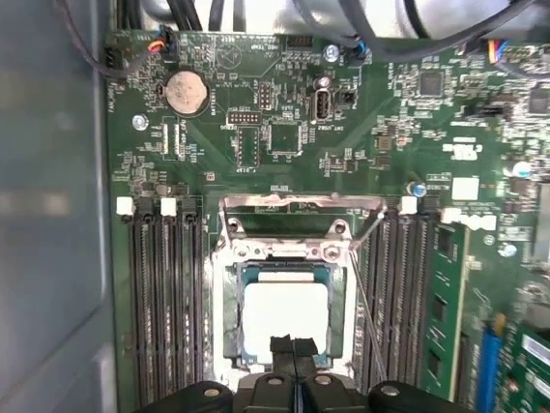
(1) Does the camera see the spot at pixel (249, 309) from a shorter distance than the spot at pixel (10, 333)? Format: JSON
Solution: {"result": false}
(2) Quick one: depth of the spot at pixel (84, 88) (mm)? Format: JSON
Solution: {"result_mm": 172}
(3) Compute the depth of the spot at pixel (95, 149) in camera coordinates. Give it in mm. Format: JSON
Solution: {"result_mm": 185}
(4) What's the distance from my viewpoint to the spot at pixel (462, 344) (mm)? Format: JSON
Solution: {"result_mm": 208}
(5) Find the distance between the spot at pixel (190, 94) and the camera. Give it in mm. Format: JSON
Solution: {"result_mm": 185}
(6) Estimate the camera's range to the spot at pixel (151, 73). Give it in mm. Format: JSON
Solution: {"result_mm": 189}
